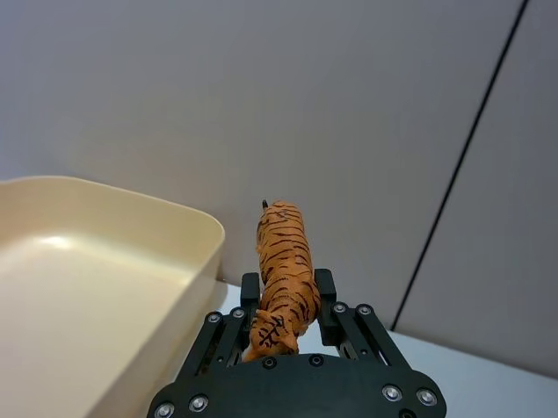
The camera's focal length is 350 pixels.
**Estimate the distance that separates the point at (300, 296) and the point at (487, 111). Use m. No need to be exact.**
0.24 m

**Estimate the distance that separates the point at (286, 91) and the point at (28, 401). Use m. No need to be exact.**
0.31 m

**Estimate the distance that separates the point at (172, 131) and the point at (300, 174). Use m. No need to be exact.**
0.14 m

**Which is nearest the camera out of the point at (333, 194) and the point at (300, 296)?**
The point at (300, 296) is nearer.

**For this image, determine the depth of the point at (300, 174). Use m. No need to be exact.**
Estimated at 0.34 m.

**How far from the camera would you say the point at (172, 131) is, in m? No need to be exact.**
It's about 0.36 m away.

